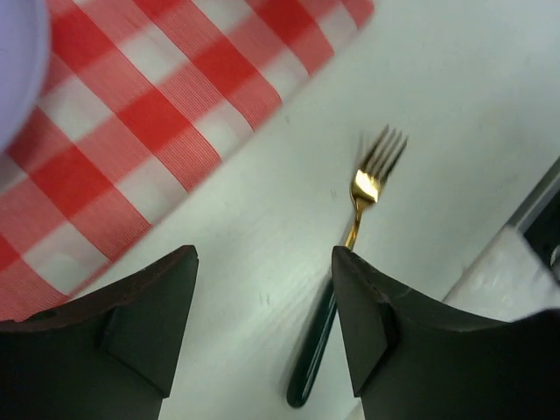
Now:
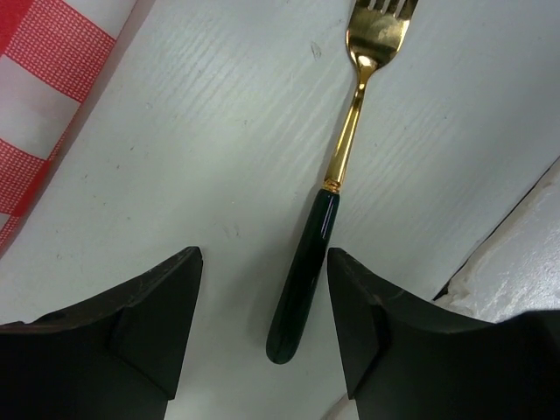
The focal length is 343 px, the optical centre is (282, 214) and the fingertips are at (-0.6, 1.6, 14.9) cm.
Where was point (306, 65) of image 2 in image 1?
[327, 201]
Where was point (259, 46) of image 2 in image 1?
[301, 186]
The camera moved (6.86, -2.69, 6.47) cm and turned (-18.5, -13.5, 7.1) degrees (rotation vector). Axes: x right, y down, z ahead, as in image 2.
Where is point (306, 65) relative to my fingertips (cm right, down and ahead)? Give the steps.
Same point in image 1: (327, 201)
Lens distortion: small
Without the rotation = (327, 201) rotated by (18.5, 13.5, -7.1) degrees = (411, 68)
Shift in x = 411 − 306 = 105 px
Pixels from centre = 411 − 282 = 129 px
Depth = (focal length × move right − pixels from centre × move ahead) / shift = (343 × 6.86 − 129 × 6.47) / 105 = (2352.98 − 834.63) / 105 = 1518.35 / 105 = 14.5 cm
Right of the camera = (x − centre x) × depth / focal length = (306 − 282) × 14.5 / 343 = 1.0 cm
Down from the camera = (y − centre y) × depth / focal length = (65 − 214) × 14.5 / 343 = -6.3 cm
Offset = (right, down, depth) − fingertips = (1.0, -6.3, 14.5) − (-0.6, 1.6, 14.9) = (1.6, -7.9, -0.4) cm
Would closing now pinch that exact spot? no
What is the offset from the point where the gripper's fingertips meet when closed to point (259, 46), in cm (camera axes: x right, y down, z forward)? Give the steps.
Same point in image 1: (301, 186)
Lens distortion: small
Without the rotation = (301, 186) rotated by (18.5, 13.5, -7.1) degrees = (379, 55)
Shift in x = 379 − 259 = 120 px
Pixels from centre = 379 − 282 = 97 px
Depth = (focal length × move right − pixels from centre × move ahead) / shift = (343 × 6.86 − 97 × 6.47) / 120 = (2352.98 − 627.59) / 120 = 1725.39 / 120 = 14.4 cm
Right of the camera = (x − centre x) × depth / focal length = (259 − 282) × 14.4 / 343 = -1.0 cm
Down from the camera = (y − centre y) × depth / focal length = (46 − 214) × 14.4 / 343 = -7.1 cm
Offset = (right, down, depth) − fingertips = (-1.0, -7.1, 14.4) − (-0.6, 1.6, 14.9) = (-0.4, -8.7, -0.5) cm
Would closing now pinch that exact spot? no
